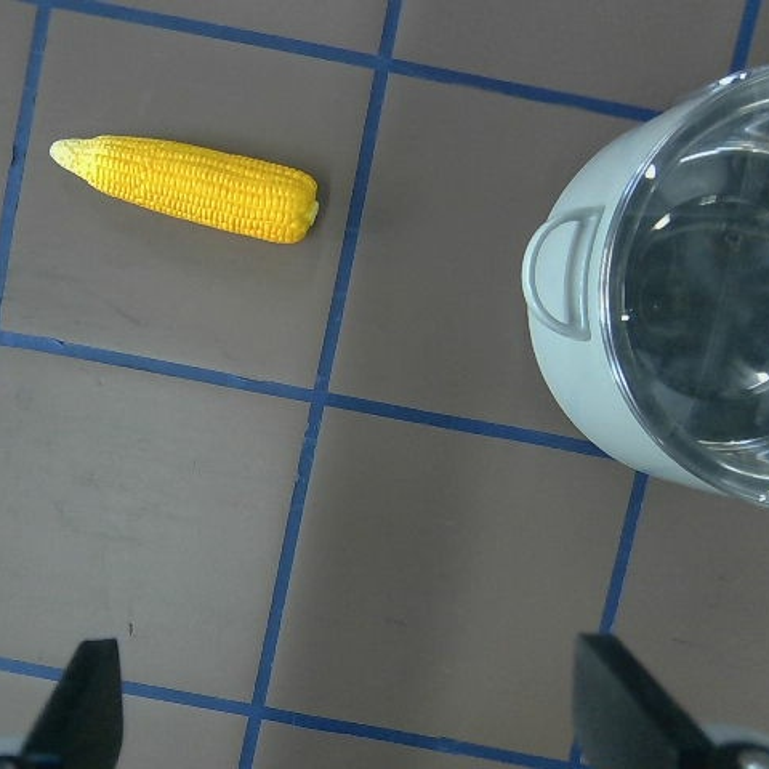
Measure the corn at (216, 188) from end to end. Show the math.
Physical size: about 18.4 cm
Edge pixels: (52, 147), (316, 213)
Size in the image = sqrt((316 - 52)^2 + (213 - 147)^2) = 272 px
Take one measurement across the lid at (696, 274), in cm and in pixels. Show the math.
Physical size: about 19.5 cm
Edge pixels: (696, 108), (696, 475)
Size in the image = 475 - 108 = 367 px
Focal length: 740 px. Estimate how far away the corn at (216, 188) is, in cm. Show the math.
Distance = focal length * physical size / size in the image = 740 * 18.4 / 272 = 50.1 cm
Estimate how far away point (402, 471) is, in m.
0.536
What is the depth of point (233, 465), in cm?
53.7
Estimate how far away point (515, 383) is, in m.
0.532
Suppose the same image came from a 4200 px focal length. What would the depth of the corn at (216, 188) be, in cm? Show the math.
Distance = focal length * physical size / size in the image = 4200 * 18.4 / 272 = 284.1 cm
